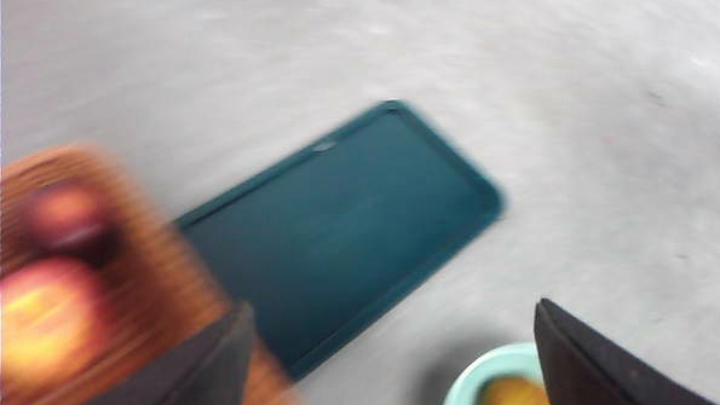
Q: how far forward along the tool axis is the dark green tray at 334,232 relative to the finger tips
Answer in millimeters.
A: Approximately 316 millimeters.
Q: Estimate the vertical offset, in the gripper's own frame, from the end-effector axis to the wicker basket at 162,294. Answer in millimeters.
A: The gripper should go 138 millimeters down.
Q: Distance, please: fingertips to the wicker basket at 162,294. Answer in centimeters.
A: My estimate: 31.9 centimeters.
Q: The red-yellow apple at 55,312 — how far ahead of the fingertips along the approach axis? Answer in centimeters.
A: Still 17.4 centimeters.
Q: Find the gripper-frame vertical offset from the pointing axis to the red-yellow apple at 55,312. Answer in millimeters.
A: Go 113 millimeters down.
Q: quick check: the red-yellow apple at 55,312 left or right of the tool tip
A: It's left for the red-yellow apple at 55,312.
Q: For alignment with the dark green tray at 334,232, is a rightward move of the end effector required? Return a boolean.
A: false
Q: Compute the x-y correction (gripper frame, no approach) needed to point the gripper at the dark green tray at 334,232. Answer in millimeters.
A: You'd move 53 millimeters left and 129 millimeters down.
